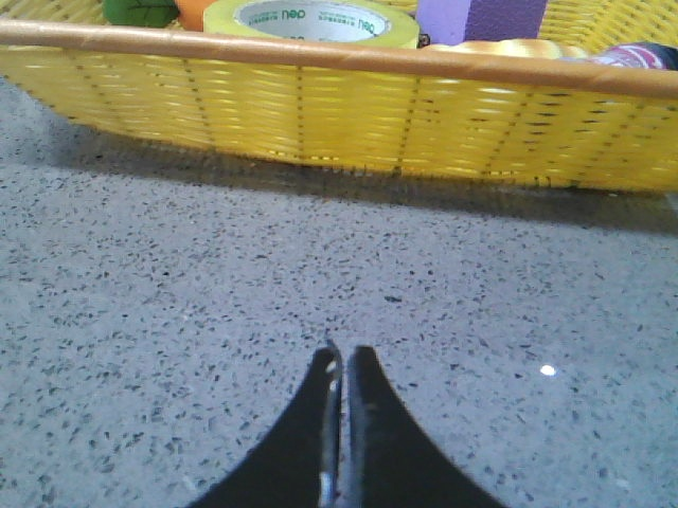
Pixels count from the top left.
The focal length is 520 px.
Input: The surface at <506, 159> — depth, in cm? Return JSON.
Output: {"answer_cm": 23.3}
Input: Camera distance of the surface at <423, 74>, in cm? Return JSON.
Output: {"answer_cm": 19.1}
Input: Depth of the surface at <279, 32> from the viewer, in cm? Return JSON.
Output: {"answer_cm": 30.5}
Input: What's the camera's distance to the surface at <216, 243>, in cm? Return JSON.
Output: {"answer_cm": 21.2}
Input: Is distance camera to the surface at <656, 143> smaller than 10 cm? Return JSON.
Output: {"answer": false}
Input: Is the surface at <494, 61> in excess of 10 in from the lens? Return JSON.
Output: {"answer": false}
